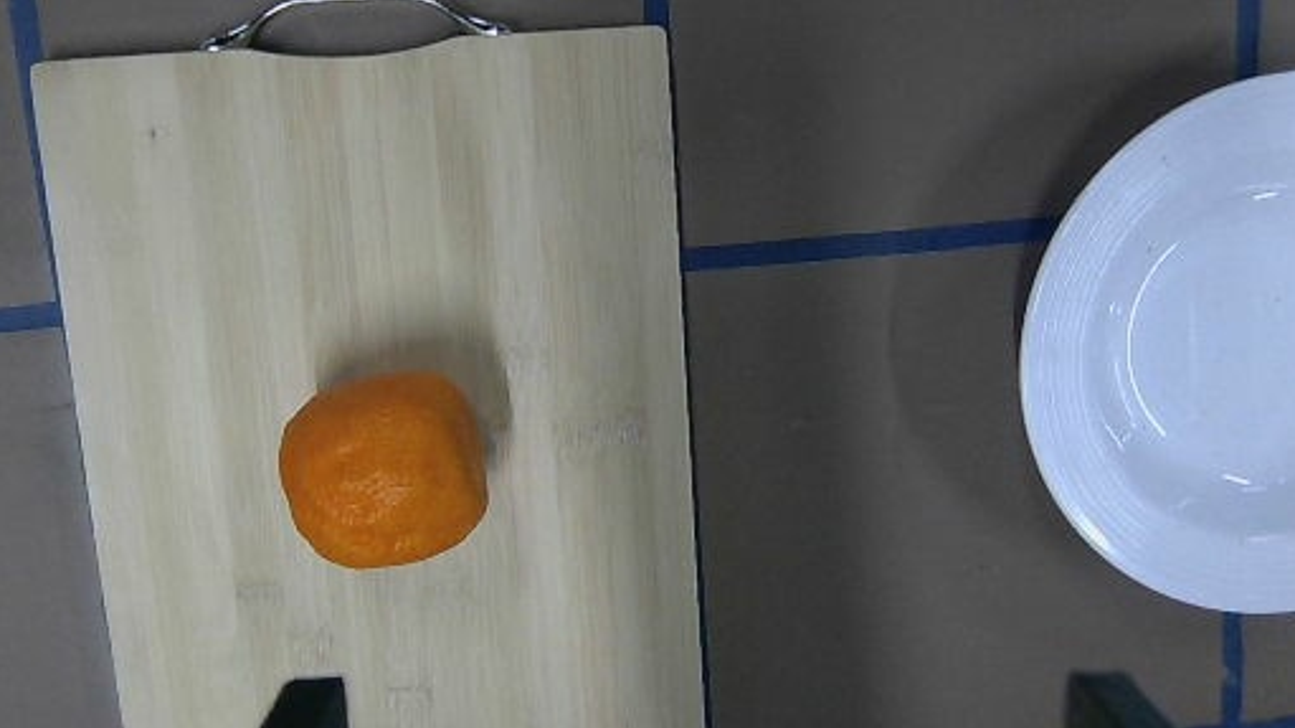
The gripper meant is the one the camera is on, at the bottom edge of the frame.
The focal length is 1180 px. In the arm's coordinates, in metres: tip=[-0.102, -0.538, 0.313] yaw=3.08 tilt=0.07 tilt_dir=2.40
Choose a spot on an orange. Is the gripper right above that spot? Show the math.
Orange: at (381, 457)
Going straight down, the gripper lands at: (599, 307)
Error right in the picture ≈ -0.080 m
Error up in the picture ≈ -0.039 m
Picture right, in the arm's axes = (cos(yaw), sin(yaw)) = (cos(3.08), sin(3.08)) = (-0.998, 0.062)
Picture up, in the arm's axes = (-sin(yaw), cos(yaw)) = (-0.062, -0.998)
Move = error right · picture right + error up · picture up = -0.080 · (-0.998, 0.062) + (-0.039) · (-0.062, -0.998) = (0.082, 0.034) m
Goal = tip + move = (-0.102, -0.538) + (0.082, 0.034) = (-0.020, -0.504) m
Distance to move = √(0.082² + 0.034²) = 0.089 m
Lined up (within 0.02 m)? 0.089 ≥ 0.02, so no
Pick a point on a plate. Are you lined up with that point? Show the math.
Plate: at (1215, 356)
Going straight down, the gripper lands at: (599, 307)
Error right in the picture ≈ 0.257 m
Error up in the picture ≈ -0.029 m
Picture right, in the arm's axes = (cos(yaw), sin(yaw)) = (cos(3.08), sin(3.08)) = (-0.998, 0.062)
Picture up, in the arm's axes = (-sin(yaw), cos(yaw)) = (-0.062, -0.998)
Move = error right · picture right + error up · picture up = 0.257 · (-0.998, 0.062) + (-0.029) · (-0.062, -0.998) = (-0.255, 0.045) m
Goal = tip + move = (-0.102, -0.538) + (-0.255, 0.045) = (-0.357, -0.493) m
Distance to move = √((-0.255)² + 0.045²) = 0.259 m
Lined up (within 0.02 m)? 0.259 ≥ 0.02, so no
